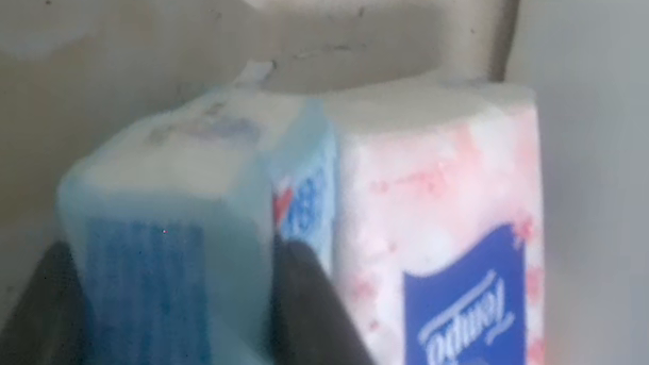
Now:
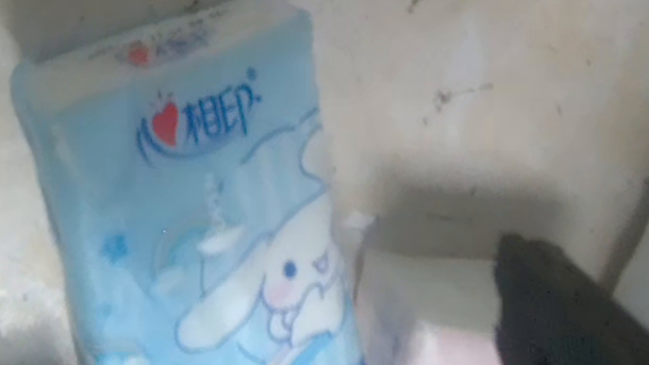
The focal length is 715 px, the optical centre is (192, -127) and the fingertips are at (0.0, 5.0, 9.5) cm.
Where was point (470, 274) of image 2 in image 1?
[380, 91]
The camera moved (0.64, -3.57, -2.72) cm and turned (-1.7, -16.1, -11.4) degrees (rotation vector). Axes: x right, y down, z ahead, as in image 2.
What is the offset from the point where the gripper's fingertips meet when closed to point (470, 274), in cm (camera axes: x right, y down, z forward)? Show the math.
In image 1: (380, 91)
Lens distortion: small, but non-square pixels can throw off triangulation
Estimated depth ≈ 15.8 cm
Right of the camera ≈ 6.2 cm
Down from the camera ≈ 8.3 cm
Offset = (right, down, depth) - fingertips = (6.2, 8.3, 15.8) - (0.0, 5.0, 9.5) = (6.2, 3.3, 6.3) cm
Would the fingertips close on that exact spot? no
